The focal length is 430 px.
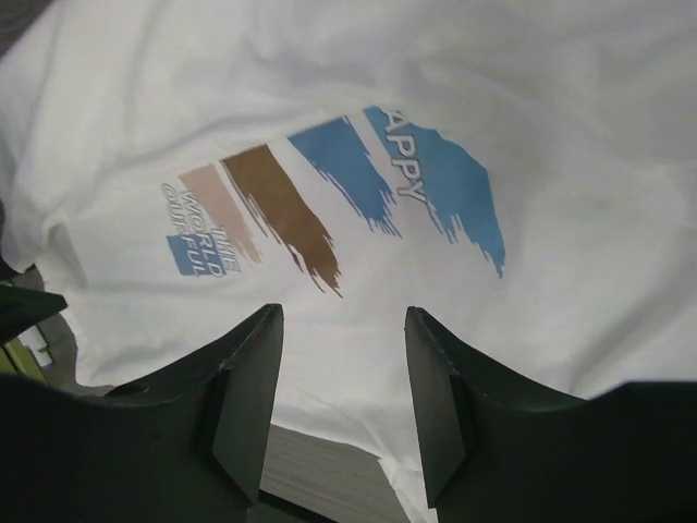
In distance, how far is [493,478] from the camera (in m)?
0.06

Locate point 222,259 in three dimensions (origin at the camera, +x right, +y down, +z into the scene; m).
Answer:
(-0.088, -0.001, 0.295)

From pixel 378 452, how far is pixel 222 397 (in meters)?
0.24

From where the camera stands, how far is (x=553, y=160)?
6.66 inches

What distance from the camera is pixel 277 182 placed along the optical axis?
244mm

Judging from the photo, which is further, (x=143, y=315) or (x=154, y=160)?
(x=143, y=315)

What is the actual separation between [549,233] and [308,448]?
0.843 ft

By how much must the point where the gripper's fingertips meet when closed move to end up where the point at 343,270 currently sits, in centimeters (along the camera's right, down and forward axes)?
(-0.1, -1.2, 9.7)

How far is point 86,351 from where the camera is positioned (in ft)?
1.52

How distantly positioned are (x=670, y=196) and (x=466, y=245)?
0.263 ft

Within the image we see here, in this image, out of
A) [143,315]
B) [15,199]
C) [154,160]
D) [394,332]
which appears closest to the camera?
[394,332]

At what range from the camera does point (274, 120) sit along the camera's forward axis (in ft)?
0.74

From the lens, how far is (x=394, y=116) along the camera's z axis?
7.63 inches

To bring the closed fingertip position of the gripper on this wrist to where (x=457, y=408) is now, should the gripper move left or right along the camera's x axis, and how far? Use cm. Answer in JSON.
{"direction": "right", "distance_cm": 2.3}

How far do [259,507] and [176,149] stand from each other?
35.9 centimetres

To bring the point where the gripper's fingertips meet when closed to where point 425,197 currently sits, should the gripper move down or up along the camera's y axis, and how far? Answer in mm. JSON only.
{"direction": "up", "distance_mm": 48}

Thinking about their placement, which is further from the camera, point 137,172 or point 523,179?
point 137,172

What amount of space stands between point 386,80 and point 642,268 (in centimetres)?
13.2

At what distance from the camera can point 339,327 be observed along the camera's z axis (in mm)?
266

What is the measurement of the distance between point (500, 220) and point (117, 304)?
0.36 metres

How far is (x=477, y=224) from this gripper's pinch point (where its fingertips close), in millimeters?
85

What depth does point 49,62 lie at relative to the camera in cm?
29.8

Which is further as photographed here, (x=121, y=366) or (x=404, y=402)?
(x=121, y=366)

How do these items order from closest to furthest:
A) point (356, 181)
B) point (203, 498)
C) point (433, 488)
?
1. point (203, 498)
2. point (433, 488)
3. point (356, 181)

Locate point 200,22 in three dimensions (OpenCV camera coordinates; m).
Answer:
(-0.079, -0.126, 0.223)

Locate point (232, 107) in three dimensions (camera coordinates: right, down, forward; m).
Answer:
(-0.065, -0.085, 0.236)

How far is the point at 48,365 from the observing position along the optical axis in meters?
0.55
